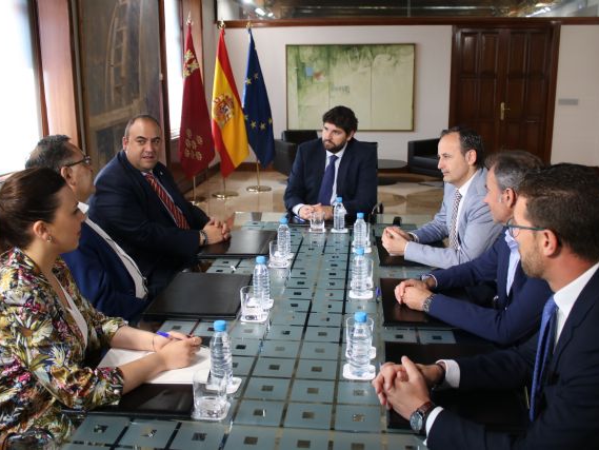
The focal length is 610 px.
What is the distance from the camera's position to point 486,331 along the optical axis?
187 centimetres

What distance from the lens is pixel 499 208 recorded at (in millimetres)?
2258

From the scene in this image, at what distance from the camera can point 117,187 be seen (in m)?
3.10

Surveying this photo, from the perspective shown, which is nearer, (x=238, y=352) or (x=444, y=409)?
(x=444, y=409)

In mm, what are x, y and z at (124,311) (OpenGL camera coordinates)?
(-685, -338, -2388)

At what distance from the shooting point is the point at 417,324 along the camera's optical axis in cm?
195

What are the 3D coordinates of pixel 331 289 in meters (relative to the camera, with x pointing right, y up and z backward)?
(0.12, -0.24, -2.30)

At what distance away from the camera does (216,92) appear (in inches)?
297

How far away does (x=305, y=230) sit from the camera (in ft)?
10.8

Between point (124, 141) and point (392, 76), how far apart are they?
699 centimetres

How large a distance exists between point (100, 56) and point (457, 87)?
6.01 metres

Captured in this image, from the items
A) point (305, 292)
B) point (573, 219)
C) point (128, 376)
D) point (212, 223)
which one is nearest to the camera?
point (573, 219)

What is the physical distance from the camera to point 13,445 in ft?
4.40

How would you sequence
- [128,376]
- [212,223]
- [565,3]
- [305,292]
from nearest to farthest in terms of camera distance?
[128,376] < [305,292] < [212,223] < [565,3]

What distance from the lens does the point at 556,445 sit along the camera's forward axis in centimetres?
122

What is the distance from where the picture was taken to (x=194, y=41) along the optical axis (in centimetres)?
884

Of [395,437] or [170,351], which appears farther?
[170,351]

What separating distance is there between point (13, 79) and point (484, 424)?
162 inches

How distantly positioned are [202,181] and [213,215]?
212 centimetres

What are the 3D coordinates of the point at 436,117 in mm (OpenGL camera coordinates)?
(2161, 1696, -9685)

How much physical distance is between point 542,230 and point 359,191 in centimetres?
275

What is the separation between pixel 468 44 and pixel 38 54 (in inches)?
268
